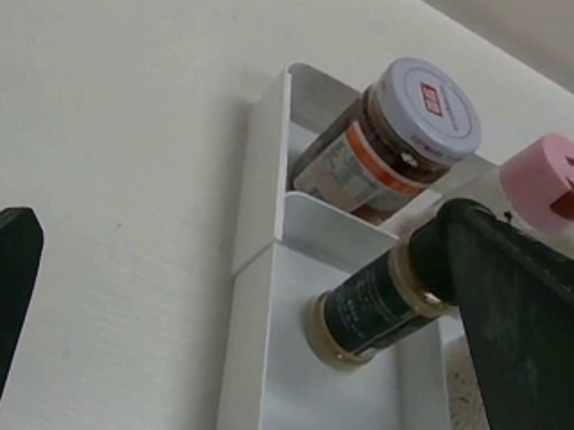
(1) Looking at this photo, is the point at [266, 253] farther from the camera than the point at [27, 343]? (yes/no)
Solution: Yes
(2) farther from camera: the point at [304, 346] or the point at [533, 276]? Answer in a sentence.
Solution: Of the point at [304, 346] and the point at [533, 276], the one with the larger depth is the point at [304, 346].
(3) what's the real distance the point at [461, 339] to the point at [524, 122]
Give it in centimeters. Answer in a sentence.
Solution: From the point at [461, 339] to the point at [524, 122] it is 29.2 cm.
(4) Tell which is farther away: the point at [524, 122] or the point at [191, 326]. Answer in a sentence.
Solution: Between the point at [524, 122] and the point at [191, 326], the greater distance from the camera belongs to the point at [524, 122].
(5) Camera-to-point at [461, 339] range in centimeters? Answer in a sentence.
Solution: Judging by eye, the point at [461, 339] is 40.4 cm from the camera.
